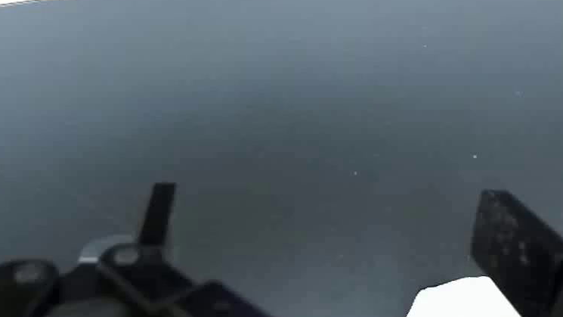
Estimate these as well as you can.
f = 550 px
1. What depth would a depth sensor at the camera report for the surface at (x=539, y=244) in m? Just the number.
0.136
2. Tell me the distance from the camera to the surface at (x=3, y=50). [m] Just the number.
0.523
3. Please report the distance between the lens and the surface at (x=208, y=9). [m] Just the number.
0.526
